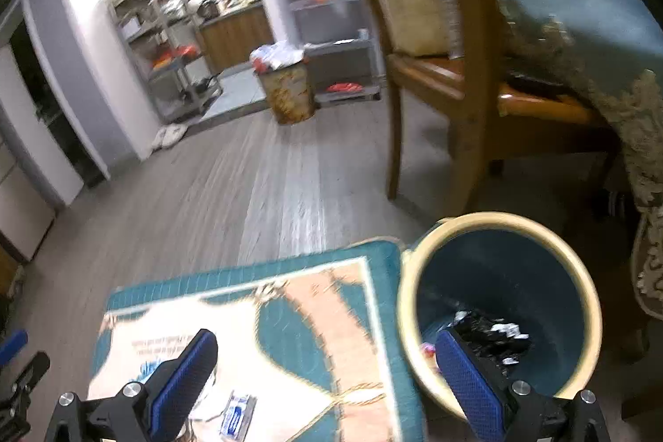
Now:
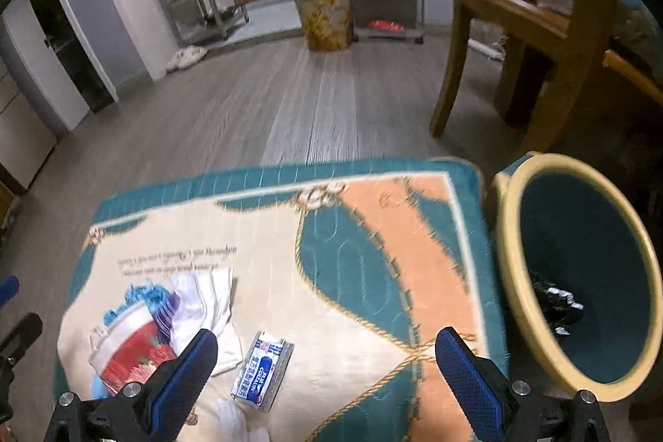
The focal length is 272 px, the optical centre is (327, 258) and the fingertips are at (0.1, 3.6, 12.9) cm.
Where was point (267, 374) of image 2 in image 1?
[239, 417]
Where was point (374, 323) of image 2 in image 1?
[308, 379]
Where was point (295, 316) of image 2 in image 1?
[256, 378]
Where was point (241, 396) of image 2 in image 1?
[224, 432]
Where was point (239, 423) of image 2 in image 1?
out of view
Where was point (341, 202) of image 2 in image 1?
[284, 294]
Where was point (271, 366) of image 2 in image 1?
[242, 411]
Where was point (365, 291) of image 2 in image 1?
[301, 359]
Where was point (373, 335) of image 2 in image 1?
[308, 388]
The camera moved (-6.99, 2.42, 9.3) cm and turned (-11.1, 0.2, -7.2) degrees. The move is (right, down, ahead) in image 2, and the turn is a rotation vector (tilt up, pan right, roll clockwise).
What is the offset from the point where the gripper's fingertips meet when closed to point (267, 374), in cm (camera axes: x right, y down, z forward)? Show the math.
Match in image 1: (239, 417)
Lens distortion: too large to triangulate
Estimated depth ≈ 18.2 cm
Right of the camera ≈ -4.3 cm
Down from the camera ≈ 8.5 cm
Offset = (right, down, depth) - fingertips = (-4.3, 8.5, 18.2) - (0.1, 3.6, 12.9) = (-4.4, 4.9, 5.3) cm
Would closing now pinch that exact spot? no
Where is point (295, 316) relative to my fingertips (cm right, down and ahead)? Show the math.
Match in image 1: (256, 378)
Lens distortion: too large to triangulate
Estimated depth ≈ 21.0 cm
Right of the camera = (x - centre x) · depth / focal length = (295 - 327) · 21.0 / 272 = -2.5 cm
Down from the camera = (y - centre y) · depth / focal length = (316 - 258) · 21.0 / 272 = 4.5 cm
Offset = (right, down, depth) - fingertips = (-2.5, 4.5, 21.0) - (0.1, 3.6, 12.9) = (-2.6, 0.9, 8.1) cm
Would closing now pinch that exact spot? no
